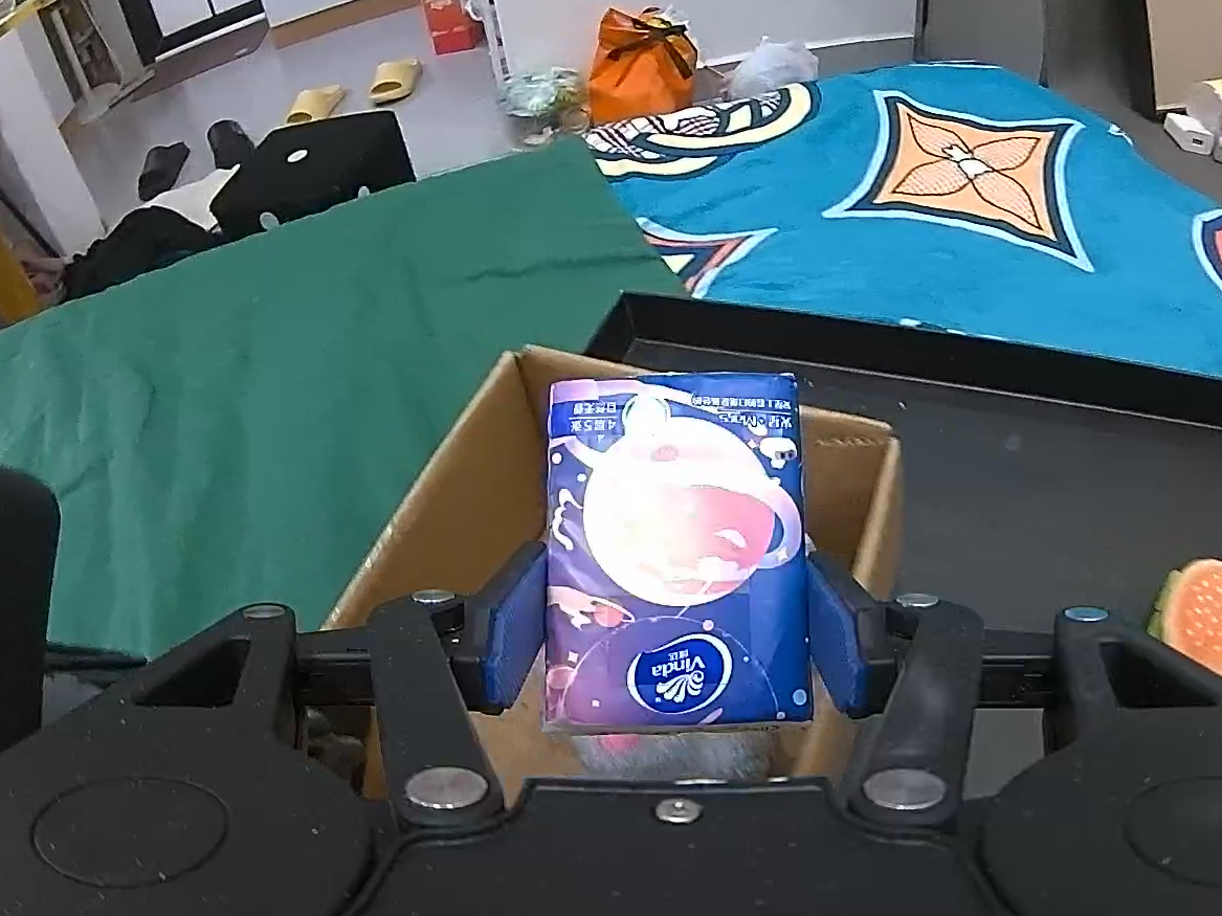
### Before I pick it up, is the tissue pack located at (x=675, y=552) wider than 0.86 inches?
yes

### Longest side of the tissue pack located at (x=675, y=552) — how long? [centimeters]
I'd put the tissue pack located at (x=675, y=552) at 5.6 centimeters.

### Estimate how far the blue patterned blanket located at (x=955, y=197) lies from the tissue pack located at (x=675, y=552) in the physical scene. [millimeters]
Around 422 millimeters.

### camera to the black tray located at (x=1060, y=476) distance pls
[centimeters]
The camera is 31.4 centimeters from the black tray located at (x=1060, y=476).

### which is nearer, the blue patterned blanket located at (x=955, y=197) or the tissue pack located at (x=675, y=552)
The tissue pack is nearer.

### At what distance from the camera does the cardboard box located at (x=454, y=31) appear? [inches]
About 69.2 inches from the camera.

